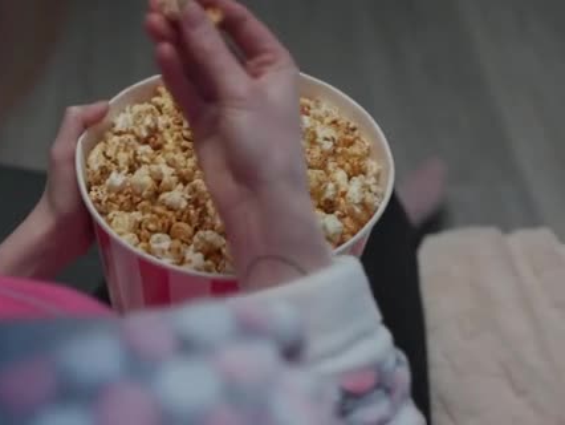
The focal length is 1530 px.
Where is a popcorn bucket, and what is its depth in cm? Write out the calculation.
Location: (182, 282)
Edges: (102, 258), (381, 133)
Apparent span = √((381 − 102)² + (258 − 133)²) = 306 px
Real span ≈ 18.5 cm
Depth = focal length × real span ÷ apparent span = 1530 × 18.5 ÷ 306 = 92.5 cm
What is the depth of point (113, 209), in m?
0.94
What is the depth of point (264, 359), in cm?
62.4
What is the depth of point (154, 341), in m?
0.61
